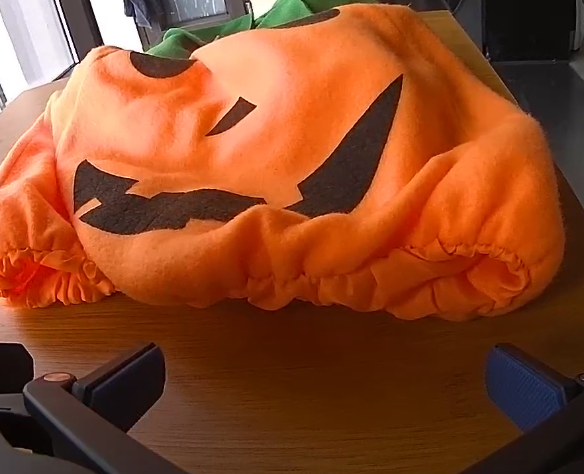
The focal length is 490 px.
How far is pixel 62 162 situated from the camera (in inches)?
12.06

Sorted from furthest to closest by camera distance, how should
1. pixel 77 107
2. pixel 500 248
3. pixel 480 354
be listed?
pixel 77 107 > pixel 480 354 > pixel 500 248

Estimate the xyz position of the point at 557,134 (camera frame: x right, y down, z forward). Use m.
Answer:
(0.726, -0.283, 1.202)

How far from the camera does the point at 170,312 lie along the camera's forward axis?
0.816 ft

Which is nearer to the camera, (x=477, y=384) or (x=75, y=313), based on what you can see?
(x=477, y=384)

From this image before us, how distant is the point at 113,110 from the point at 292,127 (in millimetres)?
134

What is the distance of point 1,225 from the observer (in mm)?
235

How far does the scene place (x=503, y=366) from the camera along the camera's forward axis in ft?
0.390

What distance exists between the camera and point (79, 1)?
1581mm

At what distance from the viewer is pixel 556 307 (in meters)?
0.206

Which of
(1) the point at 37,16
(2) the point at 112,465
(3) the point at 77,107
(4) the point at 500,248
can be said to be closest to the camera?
(2) the point at 112,465

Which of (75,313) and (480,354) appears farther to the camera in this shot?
(75,313)

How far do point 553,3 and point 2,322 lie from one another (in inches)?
68.92

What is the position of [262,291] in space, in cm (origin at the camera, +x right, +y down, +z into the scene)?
(-1.1, 2.1, 18.7)

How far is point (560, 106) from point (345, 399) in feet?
4.733

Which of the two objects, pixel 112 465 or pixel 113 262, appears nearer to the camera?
pixel 112 465

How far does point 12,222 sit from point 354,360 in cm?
19.0

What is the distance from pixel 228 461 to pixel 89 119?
24.9cm

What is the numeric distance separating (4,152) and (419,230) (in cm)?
47.1

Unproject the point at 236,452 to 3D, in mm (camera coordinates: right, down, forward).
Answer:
(-23, 85, 183)

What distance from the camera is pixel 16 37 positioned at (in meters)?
1.637

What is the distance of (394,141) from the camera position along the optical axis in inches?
9.26

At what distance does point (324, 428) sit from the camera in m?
0.185
